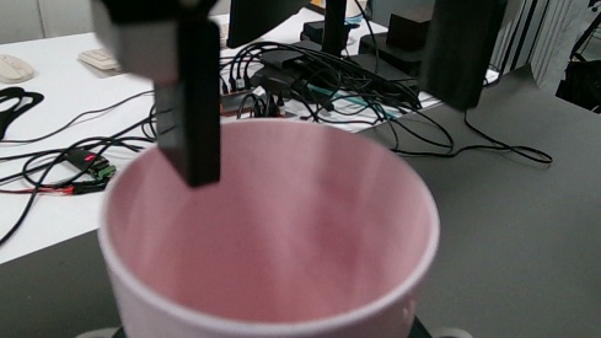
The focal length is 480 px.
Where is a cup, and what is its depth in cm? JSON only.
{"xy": [267, 283], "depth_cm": 15.6}
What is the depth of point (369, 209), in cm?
12.4
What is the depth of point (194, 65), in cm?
10.1
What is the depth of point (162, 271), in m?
0.12
